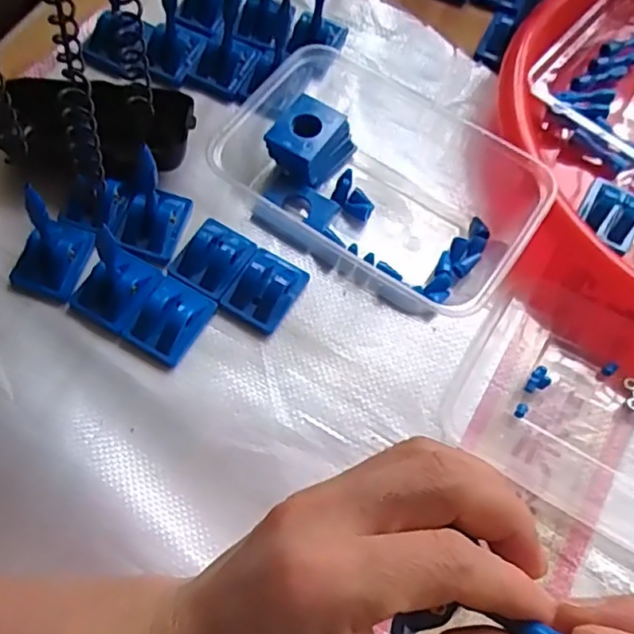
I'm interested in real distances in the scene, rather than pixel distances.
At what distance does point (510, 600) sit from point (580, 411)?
18.5cm

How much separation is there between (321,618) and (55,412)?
0.185 meters

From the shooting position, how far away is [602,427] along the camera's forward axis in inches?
13.12

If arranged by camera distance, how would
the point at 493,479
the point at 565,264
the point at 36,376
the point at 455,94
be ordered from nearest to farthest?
the point at 493,479 → the point at 36,376 → the point at 565,264 → the point at 455,94

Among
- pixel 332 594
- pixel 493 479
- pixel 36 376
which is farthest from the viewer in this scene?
pixel 36 376

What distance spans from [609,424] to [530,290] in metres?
0.087

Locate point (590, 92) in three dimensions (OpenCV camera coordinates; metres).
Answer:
(0.170, -0.138, 0.440)

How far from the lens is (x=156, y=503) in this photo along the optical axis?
0.270 m

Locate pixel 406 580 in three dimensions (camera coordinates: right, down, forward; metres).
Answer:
(0.025, 0.073, 0.161)

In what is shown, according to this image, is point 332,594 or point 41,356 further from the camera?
point 41,356

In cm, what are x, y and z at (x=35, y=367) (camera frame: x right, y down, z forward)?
(-14.4, 2.5, 29.0)

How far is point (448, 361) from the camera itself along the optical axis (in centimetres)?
33.8

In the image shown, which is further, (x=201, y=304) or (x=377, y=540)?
(x=201, y=304)

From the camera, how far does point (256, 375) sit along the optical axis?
1.030 ft

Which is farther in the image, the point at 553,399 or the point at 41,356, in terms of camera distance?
the point at 553,399

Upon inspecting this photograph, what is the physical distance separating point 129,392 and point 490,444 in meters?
0.187

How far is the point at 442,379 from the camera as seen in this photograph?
0.331 meters

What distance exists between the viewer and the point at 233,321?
12.95 inches

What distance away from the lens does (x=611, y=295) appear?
37.8 cm

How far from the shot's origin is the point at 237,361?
31.7cm

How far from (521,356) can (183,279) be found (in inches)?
7.42

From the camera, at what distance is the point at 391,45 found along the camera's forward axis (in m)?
0.461

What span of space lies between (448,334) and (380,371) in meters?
0.046
